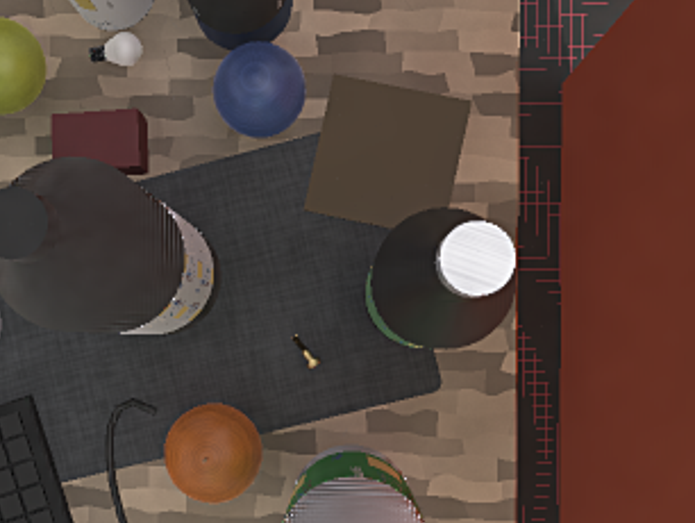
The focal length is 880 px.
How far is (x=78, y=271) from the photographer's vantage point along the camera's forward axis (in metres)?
0.390

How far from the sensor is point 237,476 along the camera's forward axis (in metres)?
0.593

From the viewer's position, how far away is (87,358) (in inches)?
25.82

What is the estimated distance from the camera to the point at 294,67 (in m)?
0.623

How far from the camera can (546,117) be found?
4.502 feet

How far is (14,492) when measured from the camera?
633 millimetres

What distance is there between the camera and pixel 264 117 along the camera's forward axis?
0.617 m

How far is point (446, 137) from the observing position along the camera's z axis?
2.200ft
